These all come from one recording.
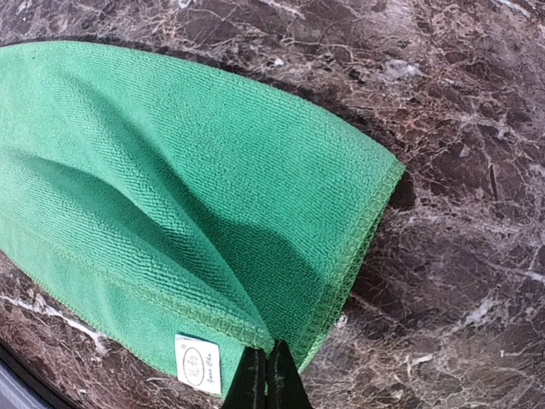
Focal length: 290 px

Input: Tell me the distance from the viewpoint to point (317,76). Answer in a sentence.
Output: The distance between the lens and point (317,76) is 11.9cm.
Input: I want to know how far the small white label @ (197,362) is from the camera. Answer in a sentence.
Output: The distance between the lens and the small white label @ (197,362) is 13.9cm.
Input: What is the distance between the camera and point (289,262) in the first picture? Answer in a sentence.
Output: Point (289,262) in the first picture lies at roughly 12.3cm from the camera.
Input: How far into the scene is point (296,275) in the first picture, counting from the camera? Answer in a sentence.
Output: The range from the camera to point (296,275) in the first picture is 12.3cm.
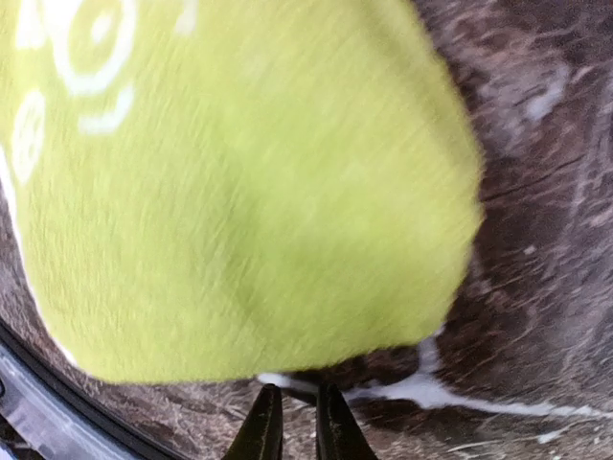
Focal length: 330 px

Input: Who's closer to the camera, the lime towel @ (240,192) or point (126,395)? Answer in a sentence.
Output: Of the lime towel @ (240,192) and point (126,395), the camera is closer to the lime towel @ (240,192).
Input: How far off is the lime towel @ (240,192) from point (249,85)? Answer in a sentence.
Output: The straight-line distance between point (249,85) and the lime towel @ (240,192) is 2.2cm.
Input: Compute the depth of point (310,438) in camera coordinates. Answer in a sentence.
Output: The camera sees point (310,438) at a depth of 10.5cm.
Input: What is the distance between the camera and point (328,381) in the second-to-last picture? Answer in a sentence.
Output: The camera depth at point (328,381) in the second-to-last picture is 13.2cm.
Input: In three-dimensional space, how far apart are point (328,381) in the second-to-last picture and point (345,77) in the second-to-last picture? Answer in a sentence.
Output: Taking depth into account, point (328,381) in the second-to-last picture and point (345,77) in the second-to-last picture are 14.9cm apart.
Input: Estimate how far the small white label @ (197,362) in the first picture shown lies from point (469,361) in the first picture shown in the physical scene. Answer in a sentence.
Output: Between point (469,361) in the first picture shown and the small white label @ (197,362) in the first picture shown, the distance is 14.9cm.
